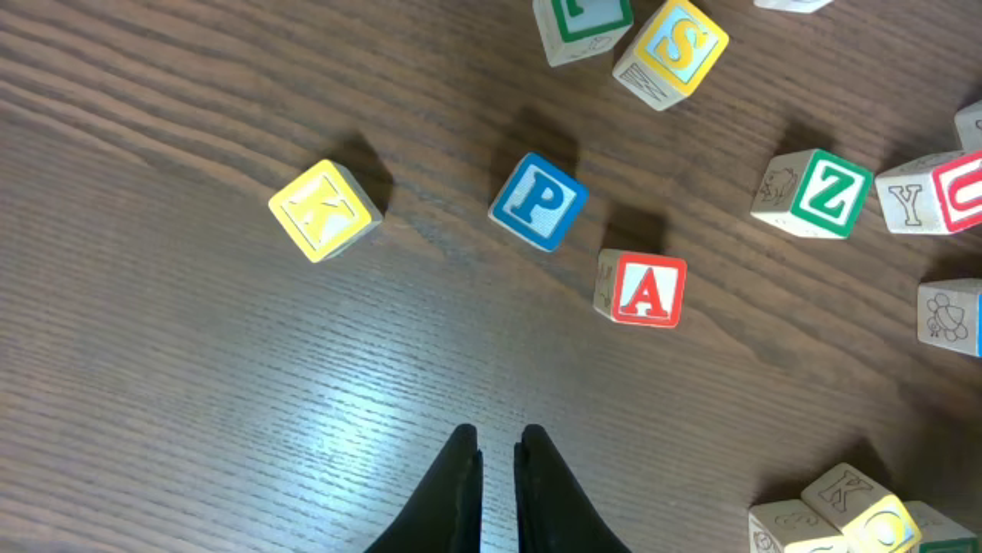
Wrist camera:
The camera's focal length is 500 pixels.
Which direction, right or left, is a sideways-moving arm going if it passes over the blue-lettered cube at x=537, y=206 before the yellow cube at x=326, y=212?
left
If things can only be pushed rightward in the camera's view, which of the blue-lettered cube at x=537, y=206 or the yellow cube at x=326, y=212 should be pushed to widen the gap between them?
the blue-lettered cube
